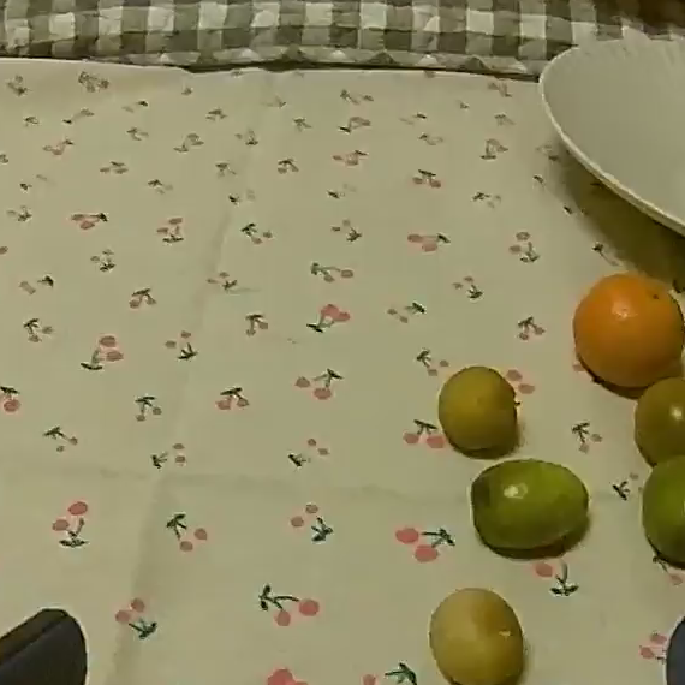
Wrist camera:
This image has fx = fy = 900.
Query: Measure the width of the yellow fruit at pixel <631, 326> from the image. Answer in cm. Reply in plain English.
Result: The real width of the yellow fruit at pixel <631, 326> is roughly 3.9 cm.
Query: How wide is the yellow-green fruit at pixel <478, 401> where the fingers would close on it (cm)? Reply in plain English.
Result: The true width of the yellow-green fruit at pixel <478, 401> is 2.5 cm.
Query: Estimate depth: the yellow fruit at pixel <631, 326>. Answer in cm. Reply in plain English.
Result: In this image, the depth of the yellow fruit at pixel <631, 326> is roughly 29.7 cm.
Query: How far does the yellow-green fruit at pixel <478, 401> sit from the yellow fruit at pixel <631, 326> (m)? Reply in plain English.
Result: The direct distance between the yellow fruit at pixel <631, 326> and the yellow-green fruit at pixel <478, 401> works out to 0.062 m.
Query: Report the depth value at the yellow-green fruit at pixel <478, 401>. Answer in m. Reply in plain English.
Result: The distance between the lens and the yellow-green fruit at pixel <478, 401> is 0.283 m.
